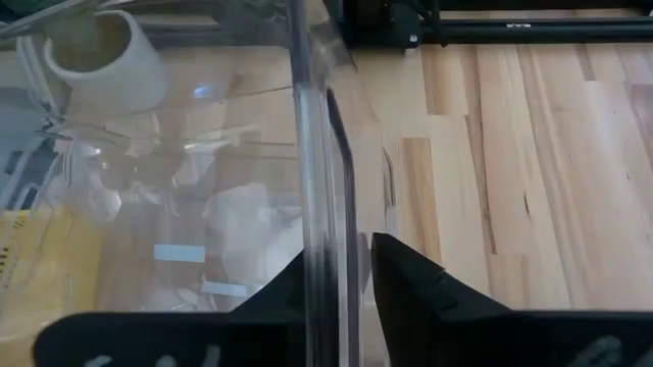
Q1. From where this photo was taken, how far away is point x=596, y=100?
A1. Point x=596, y=100 is at a depth of 0.357m.

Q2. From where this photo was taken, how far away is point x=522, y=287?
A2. Point x=522, y=287 is at a depth of 0.295m.

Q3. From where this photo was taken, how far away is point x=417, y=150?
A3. Point x=417, y=150 is at a depth of 0.348m.

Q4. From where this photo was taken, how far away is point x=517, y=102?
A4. Point x=517, y=102 is at a depth of 0.362m.

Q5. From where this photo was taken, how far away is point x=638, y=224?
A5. Point x=638, y=224 is at a depth of 0.310m.

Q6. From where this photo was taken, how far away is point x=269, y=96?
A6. Point x=269, y=96 is at a depth of 0.378m.

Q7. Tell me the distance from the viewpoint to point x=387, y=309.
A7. The z-distance from the camera to point x=387, y=309 is 0.090m.

